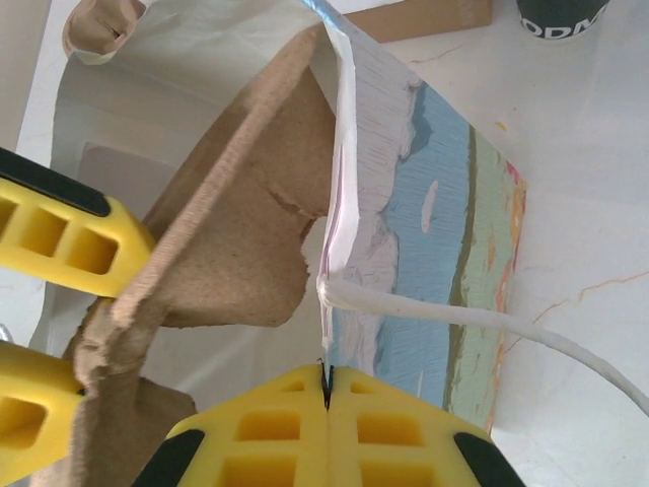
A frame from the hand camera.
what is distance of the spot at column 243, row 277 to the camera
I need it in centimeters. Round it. ~10 centimeters
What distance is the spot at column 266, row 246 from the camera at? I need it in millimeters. ~104 millimeters
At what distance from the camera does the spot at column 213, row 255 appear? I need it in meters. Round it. ~0.09 meters
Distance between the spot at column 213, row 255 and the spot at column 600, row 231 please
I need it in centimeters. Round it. ~33 centimeters
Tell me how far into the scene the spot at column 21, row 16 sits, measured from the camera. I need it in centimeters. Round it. ~71 centimeters
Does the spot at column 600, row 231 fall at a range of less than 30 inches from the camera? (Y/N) Y
